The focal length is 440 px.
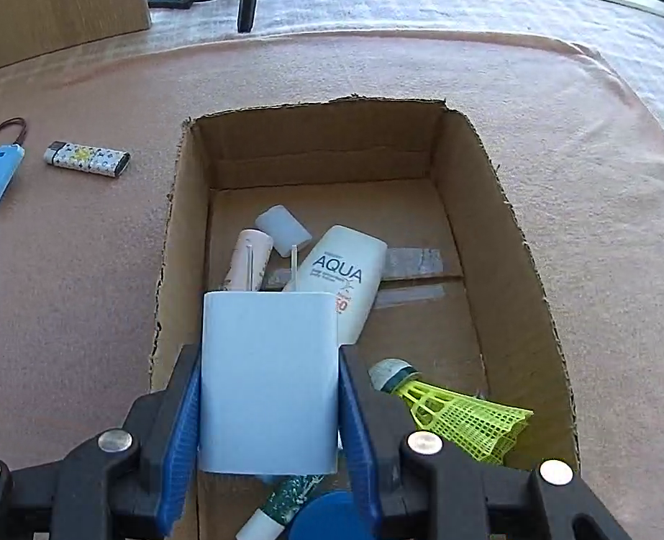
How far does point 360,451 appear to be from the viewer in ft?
0.270

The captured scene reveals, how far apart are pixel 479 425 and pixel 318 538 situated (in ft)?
0.276

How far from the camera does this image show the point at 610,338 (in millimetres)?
248

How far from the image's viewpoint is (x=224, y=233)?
0.887 ft

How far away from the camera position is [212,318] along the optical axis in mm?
108

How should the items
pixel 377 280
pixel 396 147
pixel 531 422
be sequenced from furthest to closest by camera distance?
pixel 396 147 > pixel 377 280 > pixel 531 422

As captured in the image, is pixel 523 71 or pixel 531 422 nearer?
pixel 531 422

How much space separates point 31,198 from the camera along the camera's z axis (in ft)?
0.942

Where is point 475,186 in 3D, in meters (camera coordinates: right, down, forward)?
(0.083, -0.046, 0.243)

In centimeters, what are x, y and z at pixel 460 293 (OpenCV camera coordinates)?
(7.6, 1.4, 25.6)

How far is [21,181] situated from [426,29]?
0.427m

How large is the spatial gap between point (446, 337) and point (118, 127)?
0.302 m

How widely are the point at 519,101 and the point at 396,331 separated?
260mm

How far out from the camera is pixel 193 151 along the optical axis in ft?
0.804

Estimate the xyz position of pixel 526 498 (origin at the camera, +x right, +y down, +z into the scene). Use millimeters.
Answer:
(38, 43, 70)

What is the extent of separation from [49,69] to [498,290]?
1.618 feet

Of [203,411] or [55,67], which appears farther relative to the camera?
[55,67]

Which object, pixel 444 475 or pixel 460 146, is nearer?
pixel 444 475

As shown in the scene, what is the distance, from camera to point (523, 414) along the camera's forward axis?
6.64 inches

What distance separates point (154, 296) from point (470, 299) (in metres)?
0.188

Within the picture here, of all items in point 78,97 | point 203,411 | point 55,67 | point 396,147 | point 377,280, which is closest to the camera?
point 203,411

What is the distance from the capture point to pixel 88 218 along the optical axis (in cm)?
28.0

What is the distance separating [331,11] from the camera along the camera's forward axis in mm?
441
